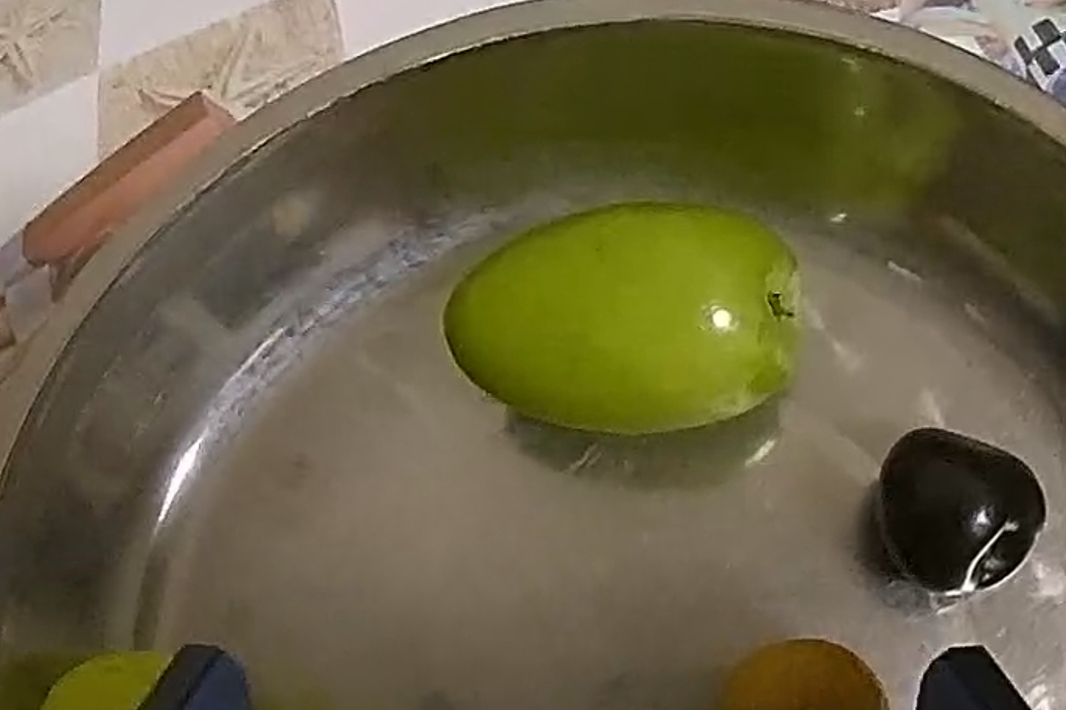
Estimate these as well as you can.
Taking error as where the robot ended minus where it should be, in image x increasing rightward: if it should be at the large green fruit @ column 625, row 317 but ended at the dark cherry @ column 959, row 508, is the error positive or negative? Positive
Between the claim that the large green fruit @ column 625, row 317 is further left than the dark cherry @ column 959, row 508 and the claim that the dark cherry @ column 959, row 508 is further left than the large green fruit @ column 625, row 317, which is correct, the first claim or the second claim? The first claim
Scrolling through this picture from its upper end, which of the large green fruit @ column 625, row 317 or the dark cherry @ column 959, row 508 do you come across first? The large green fruit
